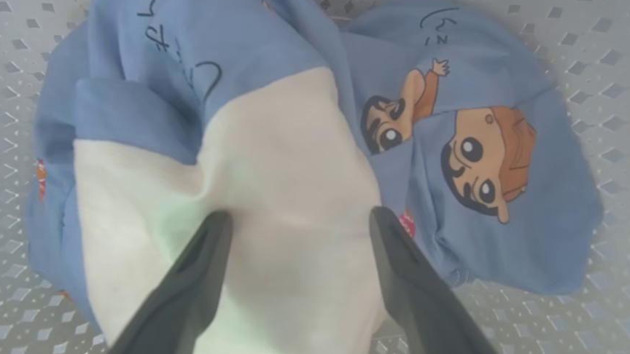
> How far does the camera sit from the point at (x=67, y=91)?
Approx. 0.142m.
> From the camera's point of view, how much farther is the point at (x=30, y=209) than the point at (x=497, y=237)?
Approx. 0.033m.
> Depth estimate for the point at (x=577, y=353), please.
Approx. 0.132m.
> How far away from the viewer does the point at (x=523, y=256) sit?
Approx. 0.131m.
